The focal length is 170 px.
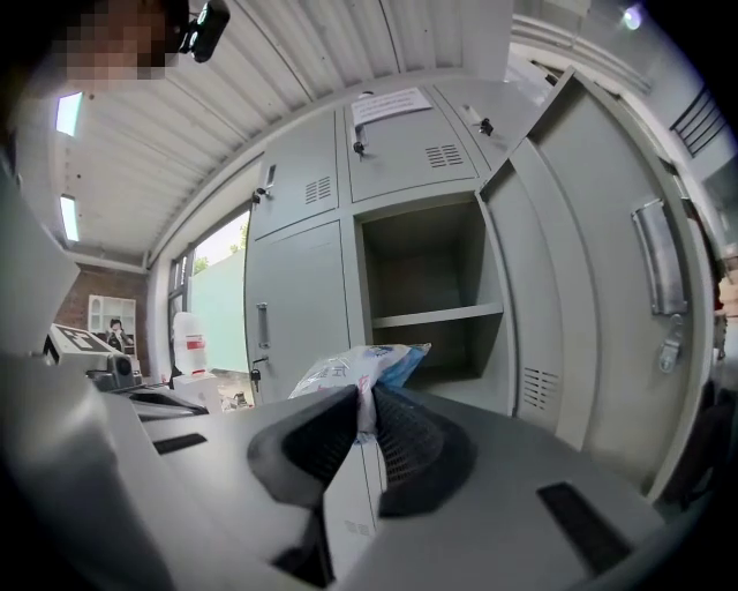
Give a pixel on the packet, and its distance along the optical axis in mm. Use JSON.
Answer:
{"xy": [353, 373], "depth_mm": 123}

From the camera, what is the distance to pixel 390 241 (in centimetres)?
49.6

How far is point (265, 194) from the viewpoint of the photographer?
1.375ft

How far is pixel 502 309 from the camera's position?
0.925 feet

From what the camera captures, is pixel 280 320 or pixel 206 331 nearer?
pixel 280 320

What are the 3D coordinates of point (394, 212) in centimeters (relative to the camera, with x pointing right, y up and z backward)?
(5.4, 16.8, -32.5)

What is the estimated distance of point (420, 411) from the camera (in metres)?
0.070

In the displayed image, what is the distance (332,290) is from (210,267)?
2433 mm

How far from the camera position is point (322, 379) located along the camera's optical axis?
0.133 meters

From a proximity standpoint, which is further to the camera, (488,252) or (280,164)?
(280,164)

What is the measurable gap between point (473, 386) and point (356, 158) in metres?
0.647

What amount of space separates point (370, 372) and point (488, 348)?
0.410m

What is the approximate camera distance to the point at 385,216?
332 mm

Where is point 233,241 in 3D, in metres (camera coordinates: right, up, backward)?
(-1.561, 0.643, -1.677)

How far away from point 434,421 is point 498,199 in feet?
1.090

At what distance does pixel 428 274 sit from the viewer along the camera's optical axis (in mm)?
664

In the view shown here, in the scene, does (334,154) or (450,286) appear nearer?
(334,154)

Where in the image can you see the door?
(611, 289)

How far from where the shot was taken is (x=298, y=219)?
373 mm
